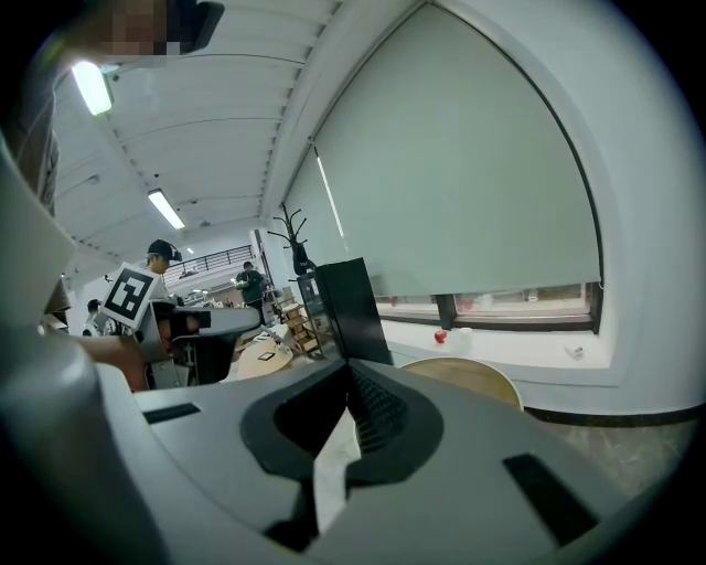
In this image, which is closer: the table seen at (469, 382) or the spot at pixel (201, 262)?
The table seen at (469, 382).

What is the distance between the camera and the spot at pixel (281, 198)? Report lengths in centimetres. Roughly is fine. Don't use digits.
Two hundred ninety-two centimetres.

